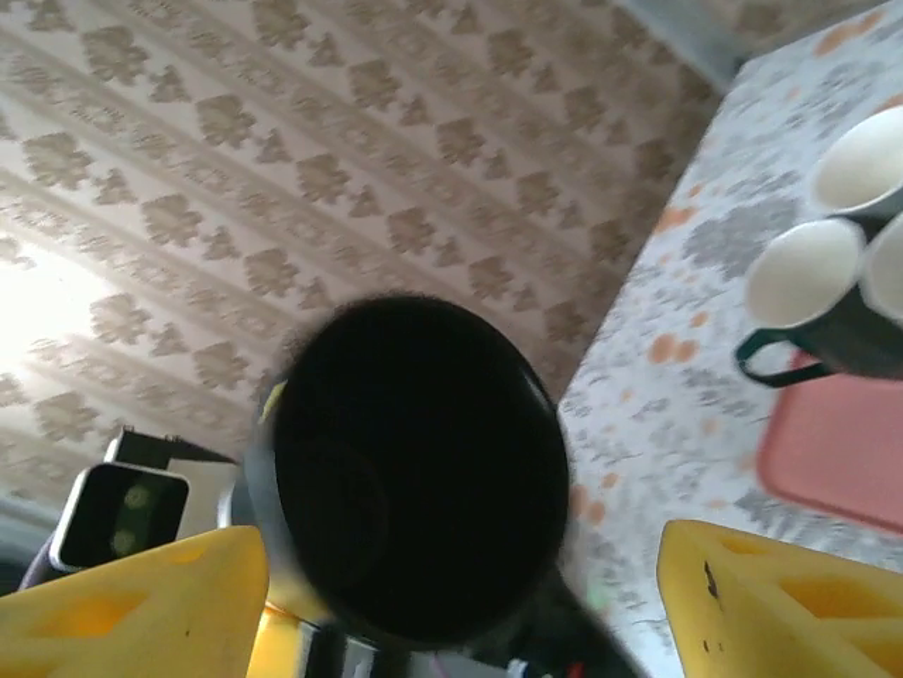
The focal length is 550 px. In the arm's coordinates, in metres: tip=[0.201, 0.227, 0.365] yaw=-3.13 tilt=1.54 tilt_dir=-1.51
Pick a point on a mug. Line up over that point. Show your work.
Mug: pixel (409, 480)
Where the gripper would land: right of the picture
Offset right in the picture: about -0.050 m
Offset up in the picture: about 0.071 m
Picture right, in the arm's axes = (cos(yaw), sin(yaw)) = (cos(-3.13), sin(-3.13)) = (-1.000, -0.012)
Picture up, in the arm's axes = (-sin(yaw), cos(yaw)) = (0.012, -1.000)
Move = offset right * picture right + offset up * picture up = -0.050 * (-1.000, -0.012) + 0.071 * (0.012, -1.000) = (0.051, -0.070) m
Goal = tip + move = (0.201, 0.227) + (0.051, -0.070) = (0.252, 0.157) m
Length of the move = sqrt(0.051^2 + (-0.070)^2) = 0.087 m
Already lined up (within 0.02 m)? 0.087 >= 0.02, so no
